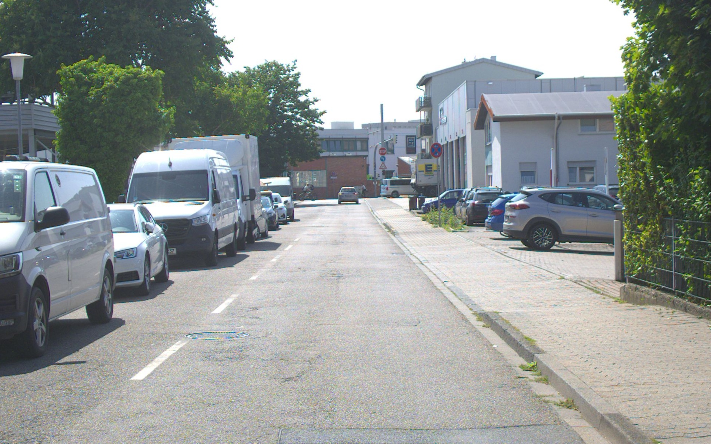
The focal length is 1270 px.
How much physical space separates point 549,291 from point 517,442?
11.4 meters

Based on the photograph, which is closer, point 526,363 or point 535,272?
point 526,363

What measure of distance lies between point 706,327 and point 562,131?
195 ft

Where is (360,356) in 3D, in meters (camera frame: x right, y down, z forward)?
(0.07, 1.31, 12.07)

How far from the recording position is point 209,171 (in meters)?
27.7

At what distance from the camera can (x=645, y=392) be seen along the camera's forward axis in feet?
30.0

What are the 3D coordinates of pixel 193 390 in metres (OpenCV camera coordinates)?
(-1.24, 1.33, 9.82)

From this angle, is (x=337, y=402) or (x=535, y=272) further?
(x=535, y=272)

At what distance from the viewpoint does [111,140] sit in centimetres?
3813

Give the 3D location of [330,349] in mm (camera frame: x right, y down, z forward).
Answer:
(-220, 1302, 12552)

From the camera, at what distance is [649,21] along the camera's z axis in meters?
14.4

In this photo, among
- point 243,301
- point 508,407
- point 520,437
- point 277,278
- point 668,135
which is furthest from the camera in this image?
point 277,278

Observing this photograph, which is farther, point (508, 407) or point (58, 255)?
point (58, 255)

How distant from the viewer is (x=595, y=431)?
826 centimetres

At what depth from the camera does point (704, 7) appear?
515 inches

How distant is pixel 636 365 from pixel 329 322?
5.39m

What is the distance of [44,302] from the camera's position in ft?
39.7

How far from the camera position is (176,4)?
50.2 meters

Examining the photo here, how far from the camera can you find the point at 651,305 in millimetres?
15869

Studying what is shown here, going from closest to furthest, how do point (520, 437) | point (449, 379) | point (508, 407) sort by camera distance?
point (520, 437)
point (508, 407)
point (449, 379)

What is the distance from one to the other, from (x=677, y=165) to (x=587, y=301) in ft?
11.0

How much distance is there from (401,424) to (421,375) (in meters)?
2.35

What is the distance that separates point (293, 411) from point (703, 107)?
22.6ft
